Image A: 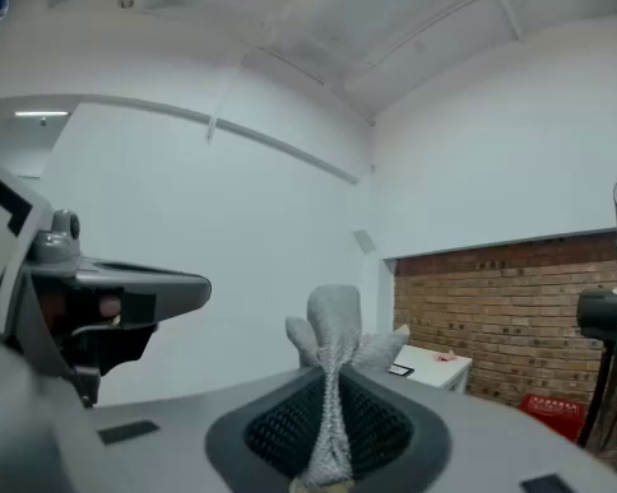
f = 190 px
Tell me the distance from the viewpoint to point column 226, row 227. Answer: 3.6 ft.
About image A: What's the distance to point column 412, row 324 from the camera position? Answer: 4.3 ft.
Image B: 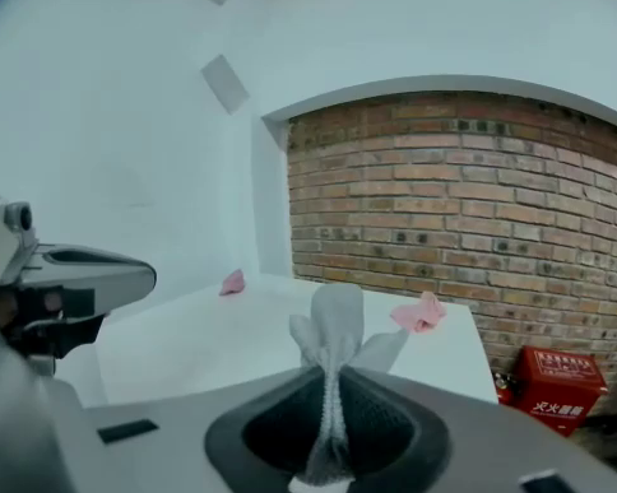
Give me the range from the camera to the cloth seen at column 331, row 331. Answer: 0.4 ft.
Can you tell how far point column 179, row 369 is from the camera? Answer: 0.8 ft.
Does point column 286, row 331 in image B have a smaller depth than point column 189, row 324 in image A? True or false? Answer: True.
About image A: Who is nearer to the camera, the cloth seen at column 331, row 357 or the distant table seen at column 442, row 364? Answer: The cloth.
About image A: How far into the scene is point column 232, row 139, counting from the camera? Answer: 4.0 ft.
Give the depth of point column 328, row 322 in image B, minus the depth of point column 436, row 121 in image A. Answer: -3.7 ft.
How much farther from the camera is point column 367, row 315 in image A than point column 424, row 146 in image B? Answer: 2.9 ft.
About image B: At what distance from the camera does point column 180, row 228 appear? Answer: 2.2 ft.
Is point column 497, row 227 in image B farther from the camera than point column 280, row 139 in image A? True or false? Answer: False.
